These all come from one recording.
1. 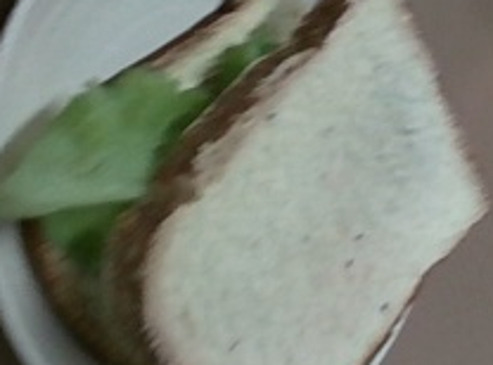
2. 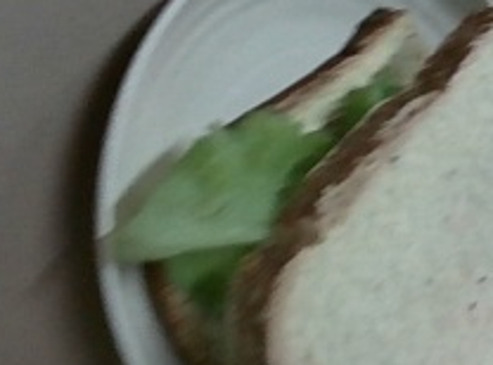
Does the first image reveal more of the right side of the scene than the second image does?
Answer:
yes
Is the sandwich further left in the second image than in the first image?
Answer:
no
